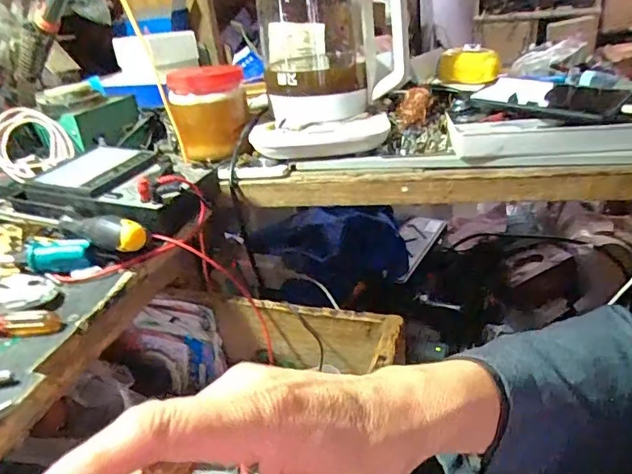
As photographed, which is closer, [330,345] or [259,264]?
[330,345]

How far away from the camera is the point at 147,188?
0.487 metres

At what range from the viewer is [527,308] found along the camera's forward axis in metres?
0.797

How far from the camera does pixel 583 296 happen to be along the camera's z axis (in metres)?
0.768

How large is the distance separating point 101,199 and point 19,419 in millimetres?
229

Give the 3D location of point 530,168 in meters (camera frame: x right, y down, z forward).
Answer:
(0.223, -0.071, 0.523)

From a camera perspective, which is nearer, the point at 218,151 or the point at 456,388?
the point at 456,388

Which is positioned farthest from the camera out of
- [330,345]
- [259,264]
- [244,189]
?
[259,264]

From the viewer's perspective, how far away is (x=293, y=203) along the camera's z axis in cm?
59.2

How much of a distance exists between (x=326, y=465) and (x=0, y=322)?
0.303 m

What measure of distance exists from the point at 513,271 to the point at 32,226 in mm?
682

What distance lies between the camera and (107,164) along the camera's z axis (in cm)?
59.2

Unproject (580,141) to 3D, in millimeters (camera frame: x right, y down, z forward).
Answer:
(272, -98, 514)

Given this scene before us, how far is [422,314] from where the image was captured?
85.8 centimetres

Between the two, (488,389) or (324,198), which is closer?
(488,389)

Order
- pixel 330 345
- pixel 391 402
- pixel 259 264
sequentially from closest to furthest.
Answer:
pixel 391 402
pixel 330 345
pixel 259 264

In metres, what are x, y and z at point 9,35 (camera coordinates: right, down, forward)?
(-0.413, -0.272, 0.714)

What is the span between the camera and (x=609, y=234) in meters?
0.772

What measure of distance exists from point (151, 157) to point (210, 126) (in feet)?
0.360

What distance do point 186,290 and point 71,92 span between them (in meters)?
0.307

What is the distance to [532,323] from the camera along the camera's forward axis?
0.797m

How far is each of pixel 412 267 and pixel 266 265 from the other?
320mm

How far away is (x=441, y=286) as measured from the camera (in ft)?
2.810
